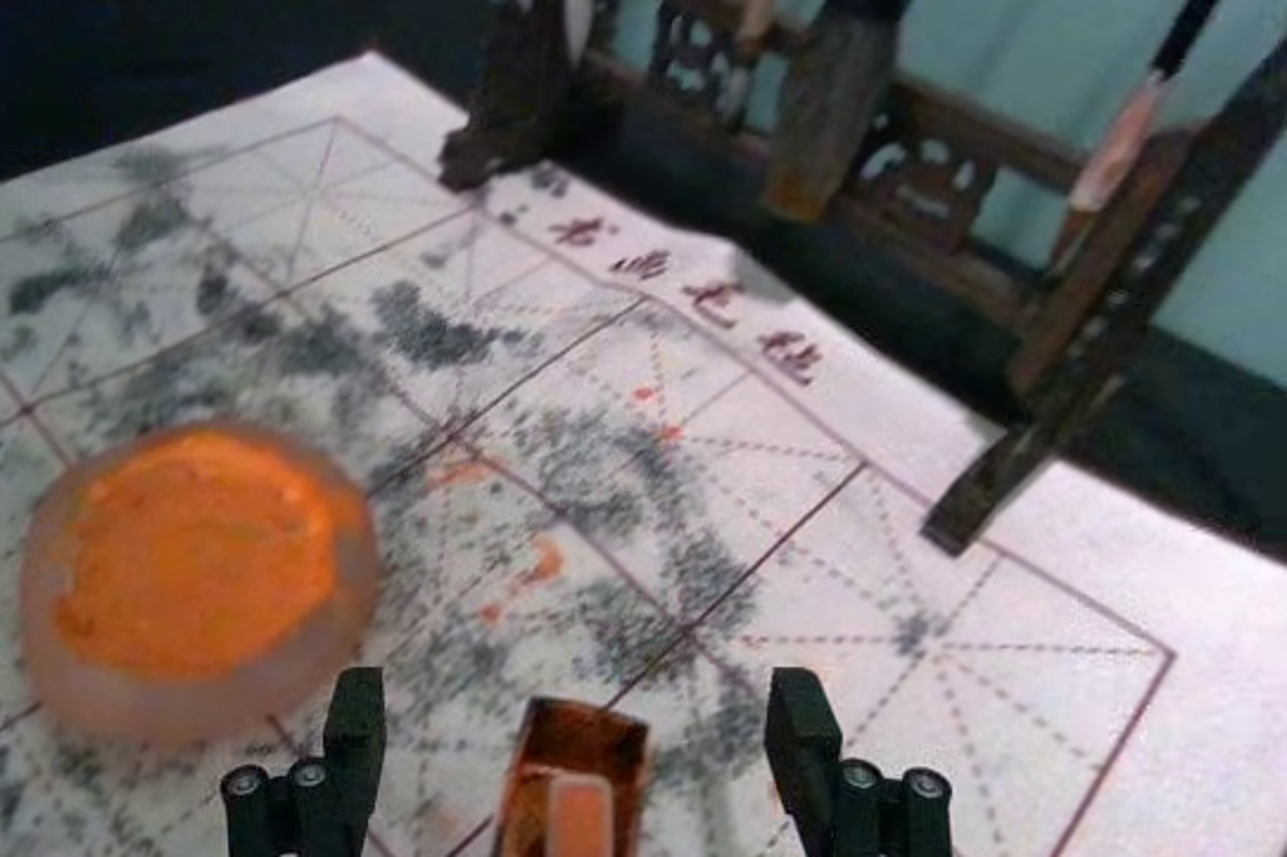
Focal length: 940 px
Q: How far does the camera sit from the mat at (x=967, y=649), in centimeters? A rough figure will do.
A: 26 cm.
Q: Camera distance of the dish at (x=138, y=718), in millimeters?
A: 220 mm.
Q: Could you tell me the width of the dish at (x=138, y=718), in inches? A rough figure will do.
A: 4 in.
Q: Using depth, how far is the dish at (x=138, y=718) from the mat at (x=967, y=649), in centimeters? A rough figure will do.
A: 22 cm.
